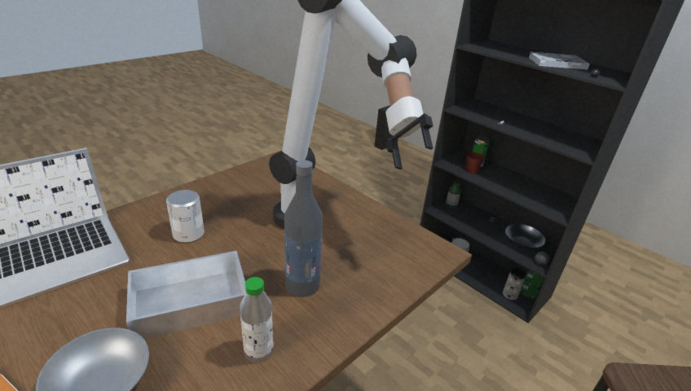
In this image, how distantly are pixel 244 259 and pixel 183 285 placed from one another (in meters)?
0.145

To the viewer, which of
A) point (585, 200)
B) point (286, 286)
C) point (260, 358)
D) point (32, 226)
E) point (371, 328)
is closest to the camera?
point (260, 358)

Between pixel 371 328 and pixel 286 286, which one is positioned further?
pixel 286 286

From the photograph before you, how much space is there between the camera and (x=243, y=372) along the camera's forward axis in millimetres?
747

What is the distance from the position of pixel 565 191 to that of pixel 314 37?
142.2 centimetres

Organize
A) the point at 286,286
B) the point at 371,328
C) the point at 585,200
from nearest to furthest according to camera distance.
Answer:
the point at 371,328
the point at 286,286
the point at 585,200

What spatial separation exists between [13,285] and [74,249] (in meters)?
0.132

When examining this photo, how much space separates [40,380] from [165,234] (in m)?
0.435

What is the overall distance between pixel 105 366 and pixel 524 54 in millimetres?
1638

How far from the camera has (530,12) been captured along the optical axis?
1.668 metres

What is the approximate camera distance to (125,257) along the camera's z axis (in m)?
0.957

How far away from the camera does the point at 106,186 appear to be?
258.0cm

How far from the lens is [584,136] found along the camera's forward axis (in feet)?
5.450

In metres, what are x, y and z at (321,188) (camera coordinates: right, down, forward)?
(-0.073, -0.021, 1.285)

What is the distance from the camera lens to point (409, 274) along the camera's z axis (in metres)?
0.987

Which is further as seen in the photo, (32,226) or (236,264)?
(32,226)

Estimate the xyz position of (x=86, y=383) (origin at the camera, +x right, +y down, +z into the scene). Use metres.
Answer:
(-0.430, 0.312, 0.707)

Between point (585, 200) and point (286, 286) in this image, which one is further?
point (585, 200)

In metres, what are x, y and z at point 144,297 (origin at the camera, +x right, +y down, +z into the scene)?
(-0.412, 0.210, 0.873)

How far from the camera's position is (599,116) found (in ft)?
5.305

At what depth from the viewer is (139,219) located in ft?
3.605

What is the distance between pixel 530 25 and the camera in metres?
1.686

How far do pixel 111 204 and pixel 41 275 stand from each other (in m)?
1.688
